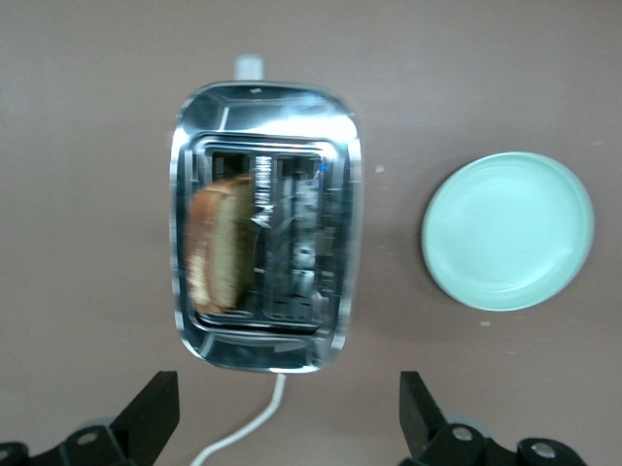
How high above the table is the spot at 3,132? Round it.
It's 0cm up.

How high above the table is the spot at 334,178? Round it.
Its height is 18cm.

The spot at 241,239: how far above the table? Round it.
It's 18cm up.

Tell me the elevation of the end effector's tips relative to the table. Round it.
The tips are 34cm up.

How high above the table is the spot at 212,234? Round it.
Its height is 22cm.

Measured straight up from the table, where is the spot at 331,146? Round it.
Its height is 18cm.

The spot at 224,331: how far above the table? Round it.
It's 18cm up.

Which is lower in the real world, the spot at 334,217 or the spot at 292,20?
It's the spot at 292,20.

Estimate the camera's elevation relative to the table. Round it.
The camera is at 48cm.

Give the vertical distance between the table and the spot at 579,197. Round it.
Its height is 2cm.

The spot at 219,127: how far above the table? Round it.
It's 19cm up.

